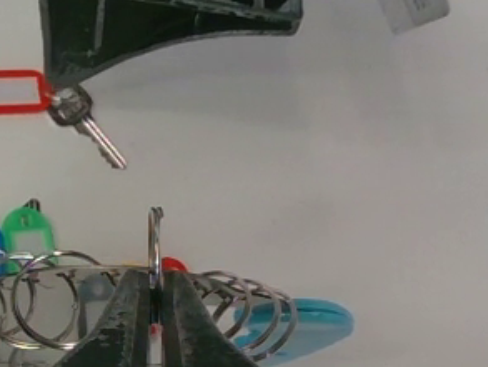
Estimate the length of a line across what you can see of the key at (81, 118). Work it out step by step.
True size ≈ 5.0 cm
Opposite edges: (55, 92), (126, 163)
Size in pixels = sqrt((126 - 55)^2 + (163 - 92)^2) = 100 px
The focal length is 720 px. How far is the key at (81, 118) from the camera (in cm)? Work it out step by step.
Distance from the camera = focal length * true size / size in pixels = 720 * 5.0 / 100 = 36.0 cm
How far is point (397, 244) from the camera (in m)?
0.421
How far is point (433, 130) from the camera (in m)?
0.464
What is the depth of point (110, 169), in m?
0.357
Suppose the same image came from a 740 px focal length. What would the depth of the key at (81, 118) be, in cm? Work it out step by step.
Distance from the camera = focal length * true size / size in pixels = 740 * 5.0 / 100 = 37.0 cm
